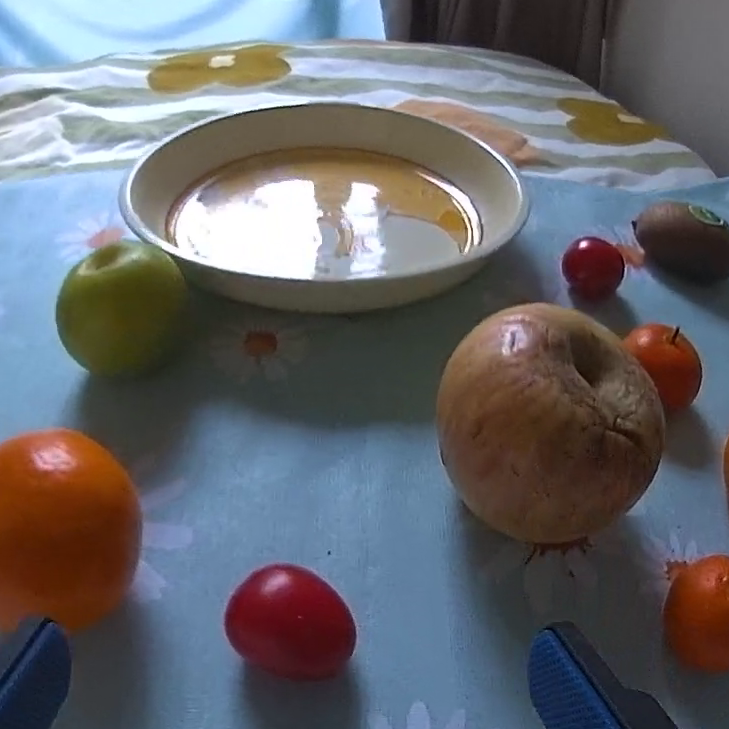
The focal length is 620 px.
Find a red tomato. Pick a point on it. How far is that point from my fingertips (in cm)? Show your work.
Where the fingertips would meet: at (301, 616), depth: about 13.1 cm
Red tomato: at (286, 618), depth: about 15.2 cm
Forward = object depth - fingertip depth = 15.2 - 13.1 = 2.1 cm
Right of the fingertips: about -0.4 cm
Down from the fingertips: about 0.6 cm
Distance = sqrt(forward^2 + right^2 + down^2) = sqrt(2.1^2 + (-0.4)^2 + 0.6^2) = 2.2 cm
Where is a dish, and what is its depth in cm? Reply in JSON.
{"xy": [314, 207], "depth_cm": 30.8}
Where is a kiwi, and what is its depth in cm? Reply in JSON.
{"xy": [681, 238], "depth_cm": 27.0}
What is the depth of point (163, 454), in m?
0.22
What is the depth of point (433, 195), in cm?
31.7
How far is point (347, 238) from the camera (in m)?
0.29
